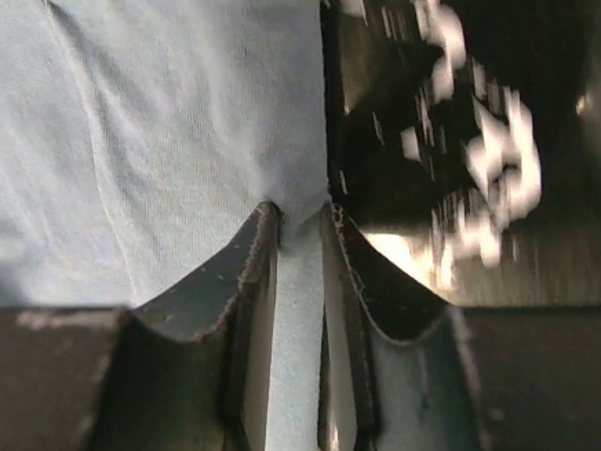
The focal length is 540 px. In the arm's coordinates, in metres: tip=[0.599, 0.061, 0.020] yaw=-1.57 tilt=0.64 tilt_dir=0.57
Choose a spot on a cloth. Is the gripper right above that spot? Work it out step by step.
Cloth: at (93, 71)
Going straight down, the gripper lands at: (303, 209)
Gap right in the image ≈ -0.064 m
Gap up in the image ≈ 0.036 m
Image right, in the arm's axes = (cos(yaw), sin(yaw)) = (cos(-1.57), sin(-1.57)) = (0.001, -1.000)
Image up, in the arm's axes = (-sin(yaw), cos(yaw)) = (1.000, 0.001)
Move = gap right × image right + gap up × image up = -0.064 × (0.001, -1.000) + 0.036 × (1.000, 0.001) = (0.036, 0.064) m
Target = tip + move = (0.599, 0.061) + (0.036, 0.064) = (0.635, 0.125) m
Length of the move = √(0.036² + 0.064²) = 0.073 m
Lined up (within 0.02 m)? 0.073 ≥ 0.02, so no
